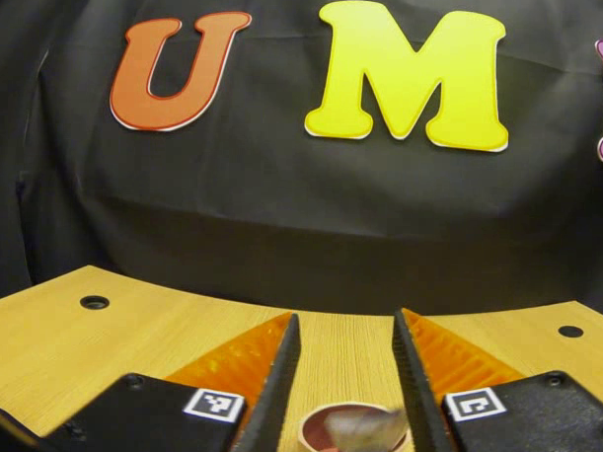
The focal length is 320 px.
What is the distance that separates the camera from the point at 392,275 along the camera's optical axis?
1.770ft

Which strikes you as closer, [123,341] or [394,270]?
[123,341]

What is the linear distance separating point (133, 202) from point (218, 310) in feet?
0.950

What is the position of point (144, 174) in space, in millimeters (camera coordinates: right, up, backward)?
(-313, 103, -561)

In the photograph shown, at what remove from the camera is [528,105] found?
42.8 centimetres

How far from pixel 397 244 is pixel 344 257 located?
0.094m

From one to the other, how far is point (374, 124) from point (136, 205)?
487 mm

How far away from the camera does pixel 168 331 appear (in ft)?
1.355

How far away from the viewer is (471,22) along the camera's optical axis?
1.367 ft

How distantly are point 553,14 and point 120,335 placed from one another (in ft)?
3.532

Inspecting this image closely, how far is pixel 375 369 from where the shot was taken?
14.98 inches

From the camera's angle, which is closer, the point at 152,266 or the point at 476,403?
the point at 476,403

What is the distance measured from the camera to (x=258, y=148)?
1.743 feet

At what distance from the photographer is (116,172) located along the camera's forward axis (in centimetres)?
56.6

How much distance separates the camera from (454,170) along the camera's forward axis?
479mm

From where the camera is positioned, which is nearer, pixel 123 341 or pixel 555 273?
pixel 123 341

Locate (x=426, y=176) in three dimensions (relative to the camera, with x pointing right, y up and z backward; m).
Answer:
(0.208, 0.092, -0.489)
